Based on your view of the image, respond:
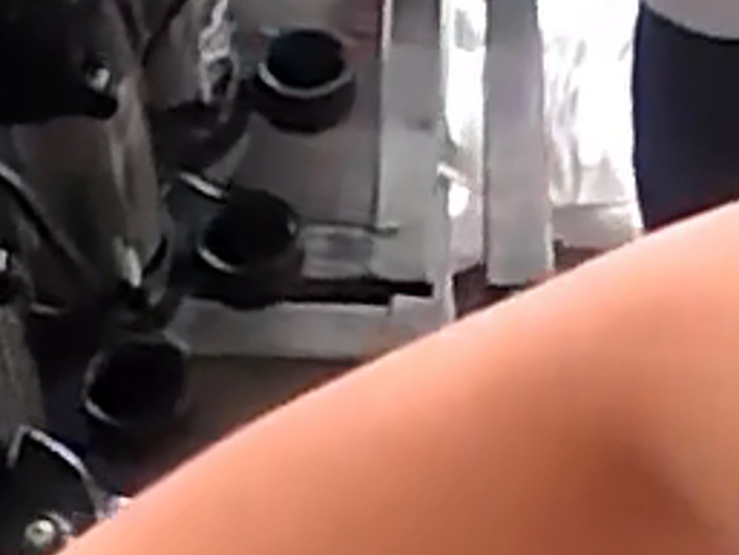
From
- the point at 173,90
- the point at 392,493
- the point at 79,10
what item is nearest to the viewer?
the point at 392,493

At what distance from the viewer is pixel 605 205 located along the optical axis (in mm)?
1780

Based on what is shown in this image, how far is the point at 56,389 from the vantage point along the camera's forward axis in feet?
2.568

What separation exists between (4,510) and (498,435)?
1.183ft

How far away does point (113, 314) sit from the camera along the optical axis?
32.57 inches

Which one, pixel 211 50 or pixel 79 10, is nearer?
pixel 79 10

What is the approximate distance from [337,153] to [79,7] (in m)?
0.303

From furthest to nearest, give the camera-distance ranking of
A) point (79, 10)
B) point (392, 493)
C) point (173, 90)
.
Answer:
point (173, 90), point (79, 10), point (392, 493)

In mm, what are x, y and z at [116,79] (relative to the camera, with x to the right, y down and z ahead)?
(-109, -86, 733)

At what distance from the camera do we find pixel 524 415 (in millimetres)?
362

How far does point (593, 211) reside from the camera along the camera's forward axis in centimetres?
183.1

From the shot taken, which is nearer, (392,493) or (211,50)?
(392,493)

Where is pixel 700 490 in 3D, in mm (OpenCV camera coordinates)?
(70, 45, 365)

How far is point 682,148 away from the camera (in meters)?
1.295

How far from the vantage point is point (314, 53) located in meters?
0.946

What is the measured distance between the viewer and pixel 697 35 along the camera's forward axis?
3.969ft

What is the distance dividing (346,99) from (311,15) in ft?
0.459

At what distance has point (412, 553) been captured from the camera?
36.3 centimetres

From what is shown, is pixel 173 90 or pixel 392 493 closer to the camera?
pixel 392 493

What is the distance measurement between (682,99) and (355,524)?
37.39 inches

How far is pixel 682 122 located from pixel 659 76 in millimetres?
48

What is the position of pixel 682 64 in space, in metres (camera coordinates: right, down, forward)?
(0.231, -0.156, 1.237)

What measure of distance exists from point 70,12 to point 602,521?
1.340 ft
